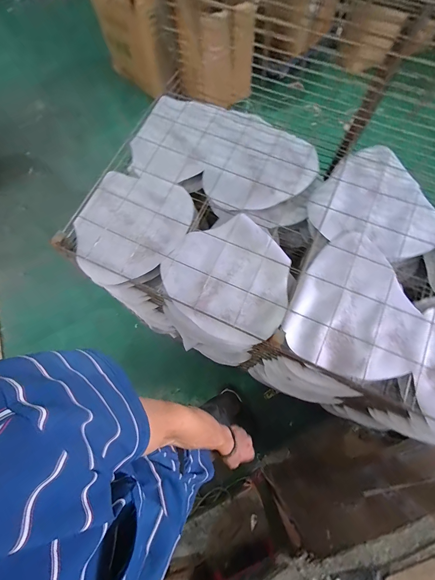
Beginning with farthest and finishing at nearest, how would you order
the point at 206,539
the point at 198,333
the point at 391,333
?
the point at 206,539 → the point at 198,333 → the point at 391,333

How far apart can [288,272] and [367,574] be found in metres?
0.691

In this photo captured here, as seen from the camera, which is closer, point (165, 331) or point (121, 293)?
point (121, 293)

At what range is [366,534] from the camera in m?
0.642

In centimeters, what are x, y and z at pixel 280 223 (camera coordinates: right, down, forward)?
(17.5, -18.5, 72.7)

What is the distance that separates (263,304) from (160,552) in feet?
1.538

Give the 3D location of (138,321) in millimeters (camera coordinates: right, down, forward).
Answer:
(-462, 184, 1532)

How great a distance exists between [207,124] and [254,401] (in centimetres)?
122.7

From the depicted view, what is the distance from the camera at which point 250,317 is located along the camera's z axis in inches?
24.64

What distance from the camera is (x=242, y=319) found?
62.1cm

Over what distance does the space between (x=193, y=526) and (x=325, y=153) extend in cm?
150.1

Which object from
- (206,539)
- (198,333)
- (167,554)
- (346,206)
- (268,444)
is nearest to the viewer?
(167,554)

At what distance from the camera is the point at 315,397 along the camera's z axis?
883mm

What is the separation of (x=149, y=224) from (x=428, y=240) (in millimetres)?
711

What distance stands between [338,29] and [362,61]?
95 millimetres

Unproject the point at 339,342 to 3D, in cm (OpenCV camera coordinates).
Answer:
(27.9, 11.9, 59.5)

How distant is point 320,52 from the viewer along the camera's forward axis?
2.208 feet

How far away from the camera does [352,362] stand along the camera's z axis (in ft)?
1.910

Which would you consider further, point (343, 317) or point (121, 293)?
point (121, 293)

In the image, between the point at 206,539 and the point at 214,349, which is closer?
the point at 214,349

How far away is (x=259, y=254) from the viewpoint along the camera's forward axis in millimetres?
650

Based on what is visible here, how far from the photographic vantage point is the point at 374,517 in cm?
68.7

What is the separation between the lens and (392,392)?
632mm
